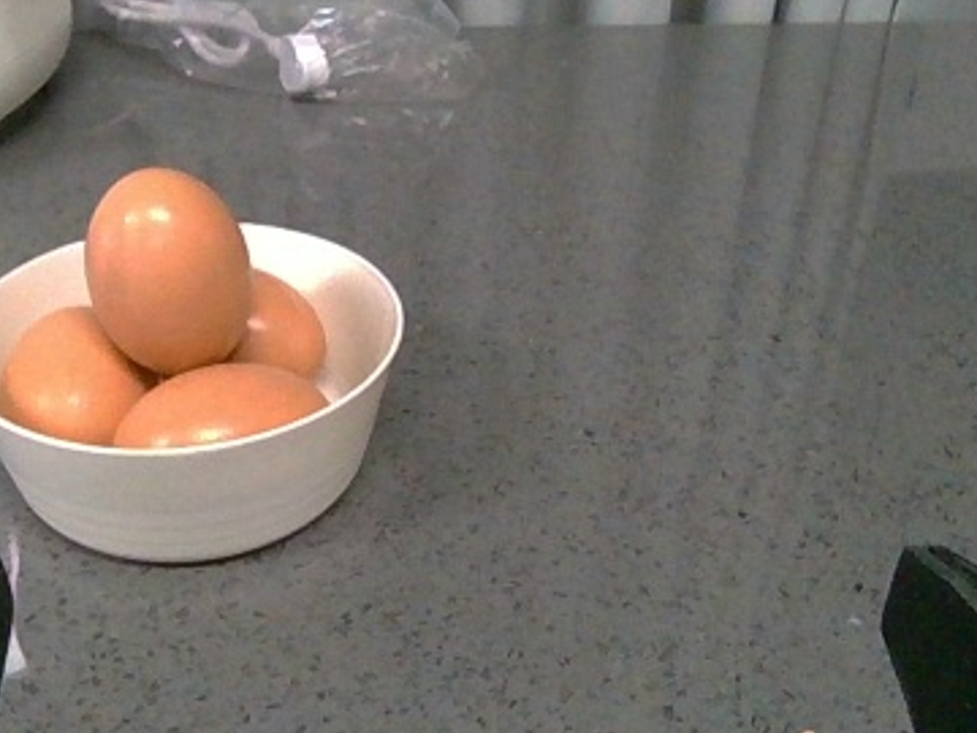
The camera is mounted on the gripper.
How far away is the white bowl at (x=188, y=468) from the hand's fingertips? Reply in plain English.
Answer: About 14.5 cm.
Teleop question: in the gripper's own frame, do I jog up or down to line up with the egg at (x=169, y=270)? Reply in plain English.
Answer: Shift down.
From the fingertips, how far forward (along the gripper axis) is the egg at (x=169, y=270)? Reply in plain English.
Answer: 15.8 cm forward.
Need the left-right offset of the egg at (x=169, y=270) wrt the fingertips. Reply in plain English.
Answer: Estimate: 4.9 cm to the left.
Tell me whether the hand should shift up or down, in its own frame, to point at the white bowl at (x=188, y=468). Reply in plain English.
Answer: It's down.
